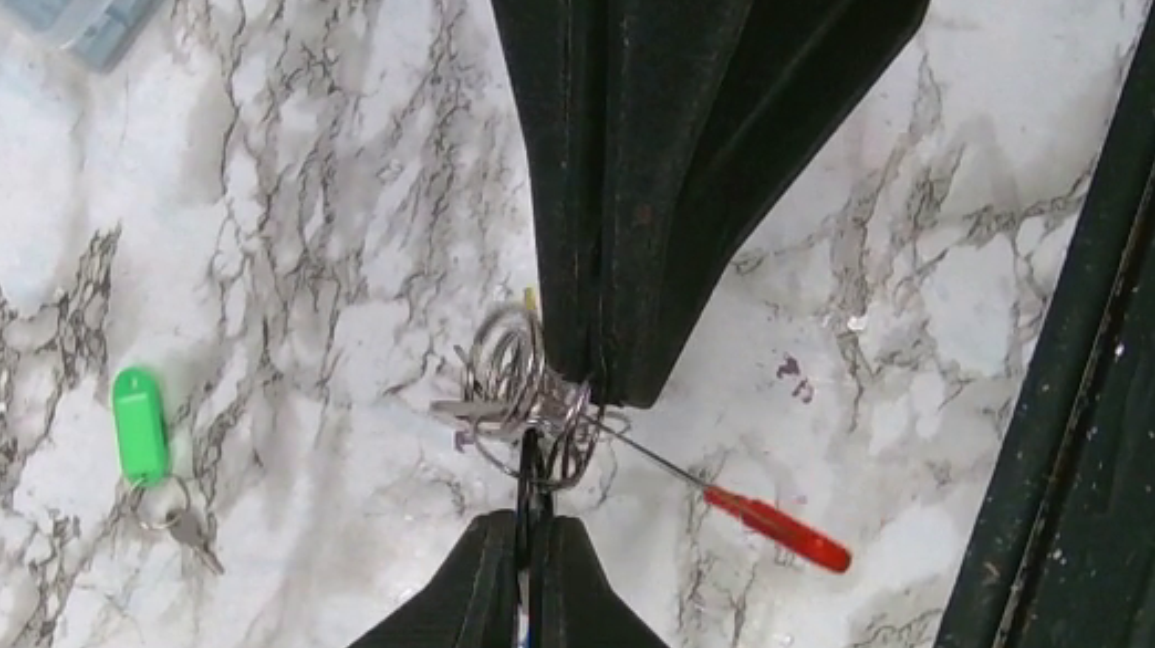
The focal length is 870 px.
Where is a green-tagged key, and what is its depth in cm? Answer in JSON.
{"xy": [136, 403], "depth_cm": 35.2}
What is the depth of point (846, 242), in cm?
35.6
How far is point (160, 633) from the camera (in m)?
0.356
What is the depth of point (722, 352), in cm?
35.6
